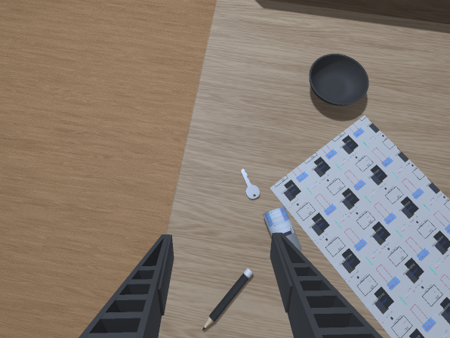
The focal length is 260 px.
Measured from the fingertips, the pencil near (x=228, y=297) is 251 mm away.
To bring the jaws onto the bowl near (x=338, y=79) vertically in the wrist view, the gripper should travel 46 mm up.
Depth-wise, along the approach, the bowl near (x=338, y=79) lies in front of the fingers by 360 mm.
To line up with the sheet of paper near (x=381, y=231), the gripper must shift right.
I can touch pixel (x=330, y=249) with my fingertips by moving 164 mm right, 171 mm down and 181 mm forward.
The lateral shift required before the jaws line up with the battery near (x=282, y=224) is 89 mm right.
